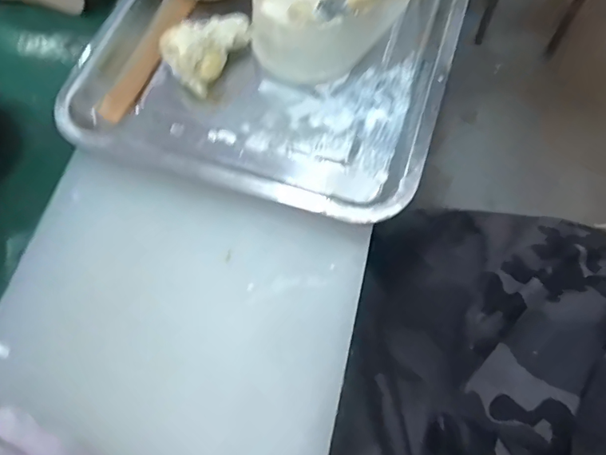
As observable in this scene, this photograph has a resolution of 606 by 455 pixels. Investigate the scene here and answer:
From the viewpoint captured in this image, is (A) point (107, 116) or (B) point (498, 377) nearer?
(B) point (498, 377)

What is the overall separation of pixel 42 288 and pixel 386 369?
302 millimetres

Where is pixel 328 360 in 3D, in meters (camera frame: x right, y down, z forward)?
(0.017, 0.090, 0.324)

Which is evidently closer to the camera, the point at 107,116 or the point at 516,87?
the point at 107,116

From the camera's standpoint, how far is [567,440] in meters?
0.302

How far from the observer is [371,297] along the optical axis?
475 mm

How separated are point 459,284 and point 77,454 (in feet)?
1.075

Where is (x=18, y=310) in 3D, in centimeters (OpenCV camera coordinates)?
(-19.7, 5.7, 33.5)

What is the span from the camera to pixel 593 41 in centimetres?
152.6

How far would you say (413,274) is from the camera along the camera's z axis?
47.0cm

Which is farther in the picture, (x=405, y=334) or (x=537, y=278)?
(x=405, y=334)

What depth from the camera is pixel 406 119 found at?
1.246 ft

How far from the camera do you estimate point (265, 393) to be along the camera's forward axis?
315mm

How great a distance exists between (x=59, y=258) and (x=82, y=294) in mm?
34

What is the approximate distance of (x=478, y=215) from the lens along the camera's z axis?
0.492m

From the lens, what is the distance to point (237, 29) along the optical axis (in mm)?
396

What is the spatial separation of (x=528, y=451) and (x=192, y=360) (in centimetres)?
23.0

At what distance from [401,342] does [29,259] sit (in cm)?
32.5

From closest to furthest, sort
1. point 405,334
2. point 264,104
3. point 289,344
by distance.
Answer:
1. point 289,344
2. point 264,104
3. point 405,334

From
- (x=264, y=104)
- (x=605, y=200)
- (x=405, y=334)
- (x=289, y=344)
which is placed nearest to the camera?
(x=289, y=344)

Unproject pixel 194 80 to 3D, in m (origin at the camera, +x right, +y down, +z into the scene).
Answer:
(-0.088, -0.119, 0.385)

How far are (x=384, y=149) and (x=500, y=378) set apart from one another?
0.189m

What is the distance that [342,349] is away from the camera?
328 mm
